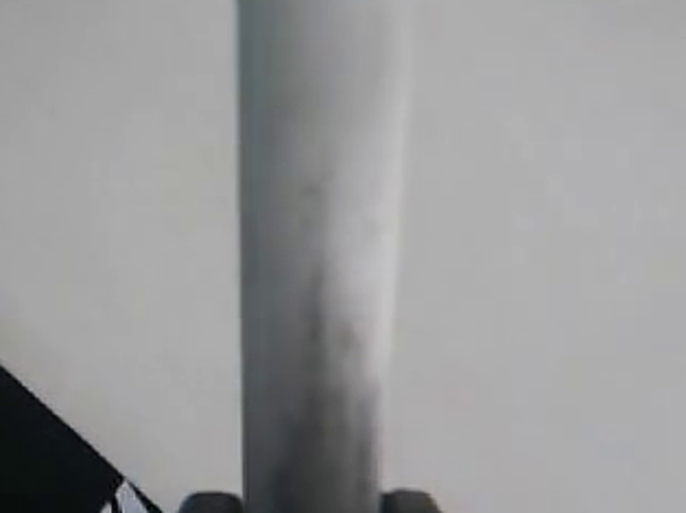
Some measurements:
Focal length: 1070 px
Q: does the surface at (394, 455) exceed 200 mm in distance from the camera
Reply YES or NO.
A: YES
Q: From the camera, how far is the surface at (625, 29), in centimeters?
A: ~19.1 cm
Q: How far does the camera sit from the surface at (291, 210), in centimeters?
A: ~8.8 cm
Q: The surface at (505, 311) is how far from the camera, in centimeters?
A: ~22.0 cm
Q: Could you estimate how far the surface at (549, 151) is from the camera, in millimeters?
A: ~203 mm
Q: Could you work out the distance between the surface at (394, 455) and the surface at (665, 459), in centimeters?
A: ~5.7 cm
